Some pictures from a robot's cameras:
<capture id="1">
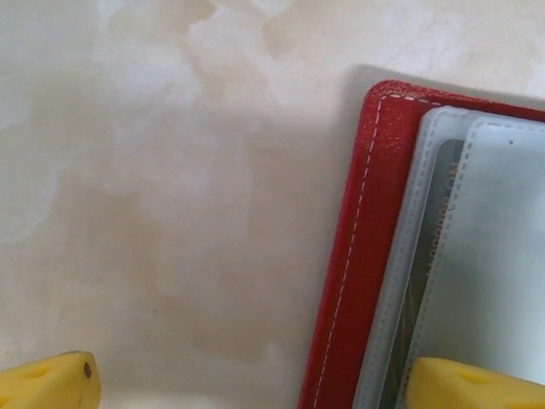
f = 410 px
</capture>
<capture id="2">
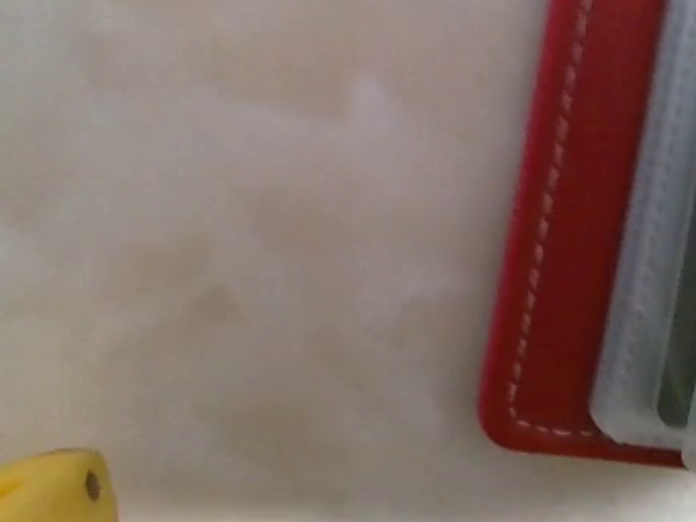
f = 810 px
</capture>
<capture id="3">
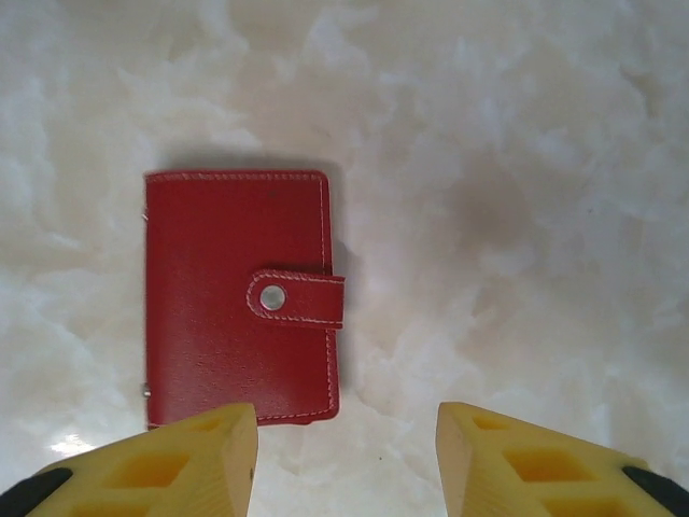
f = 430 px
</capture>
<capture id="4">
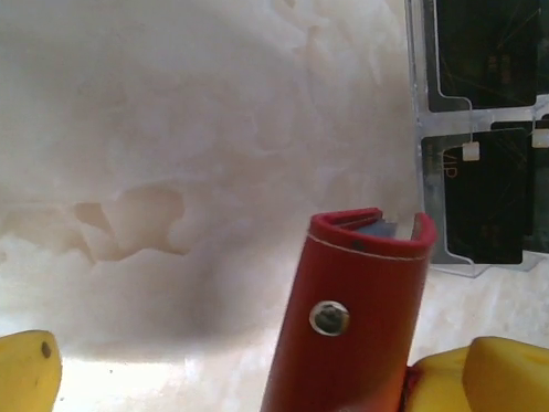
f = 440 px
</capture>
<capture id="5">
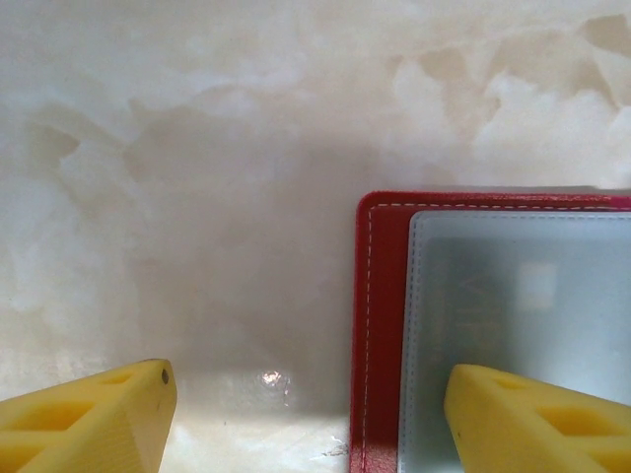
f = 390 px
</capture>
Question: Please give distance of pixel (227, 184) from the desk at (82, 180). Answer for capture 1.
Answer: 35 mm

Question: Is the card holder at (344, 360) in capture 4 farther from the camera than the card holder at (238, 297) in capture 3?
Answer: no

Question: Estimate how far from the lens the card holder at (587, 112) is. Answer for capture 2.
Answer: 91 mm

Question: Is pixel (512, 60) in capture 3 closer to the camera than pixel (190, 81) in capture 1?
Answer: no

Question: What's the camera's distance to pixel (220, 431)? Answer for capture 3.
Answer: 77 mm

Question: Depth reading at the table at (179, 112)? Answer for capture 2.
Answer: 96 mm

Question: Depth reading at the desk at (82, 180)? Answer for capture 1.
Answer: 97 mm

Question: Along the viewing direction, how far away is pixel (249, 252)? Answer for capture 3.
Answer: 171 mm

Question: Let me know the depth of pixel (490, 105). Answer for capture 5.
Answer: 90 mm

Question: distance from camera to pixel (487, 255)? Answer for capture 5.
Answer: 93 mm

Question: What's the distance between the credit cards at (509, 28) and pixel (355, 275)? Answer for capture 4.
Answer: 199 mm

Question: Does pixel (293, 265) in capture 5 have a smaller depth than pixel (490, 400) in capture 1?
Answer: no

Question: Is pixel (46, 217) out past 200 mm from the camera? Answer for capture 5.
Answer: no

